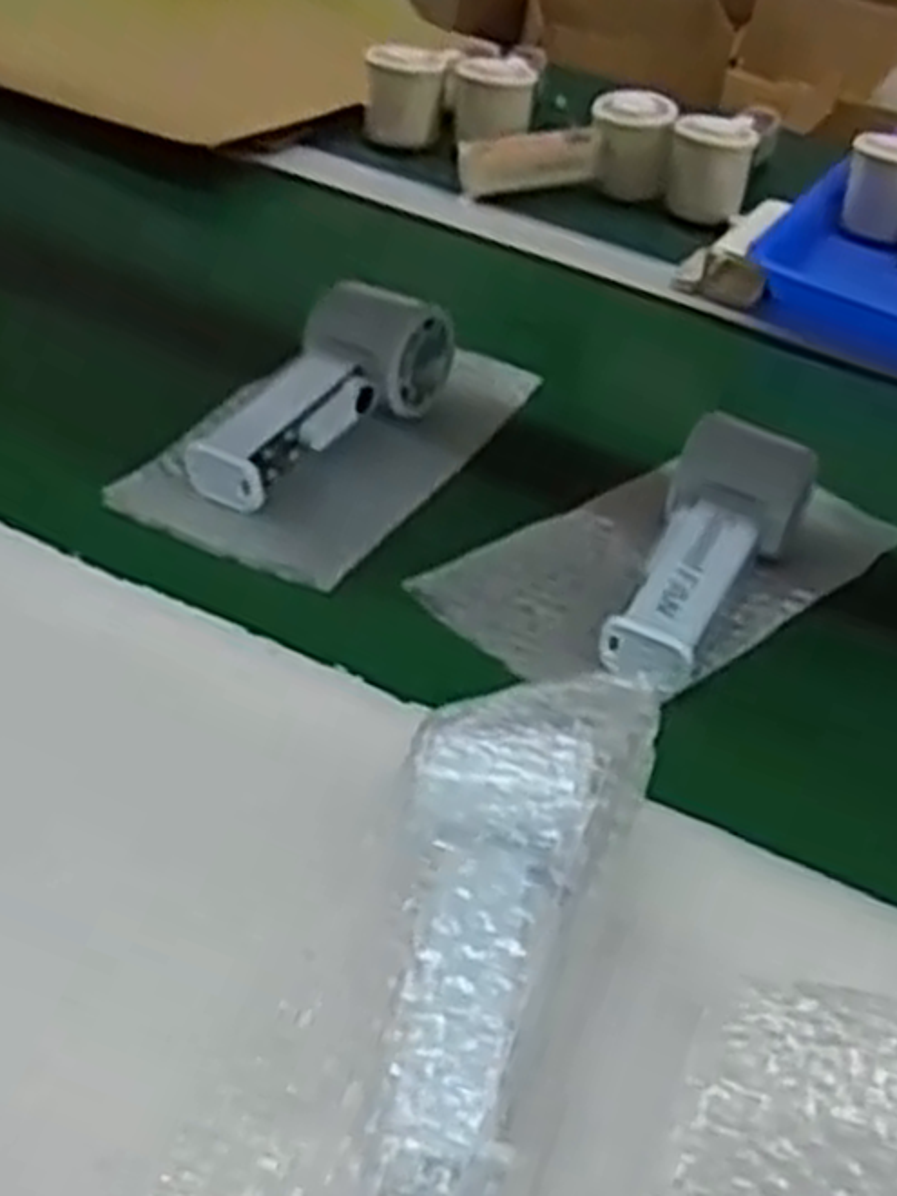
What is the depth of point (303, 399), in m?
0.665
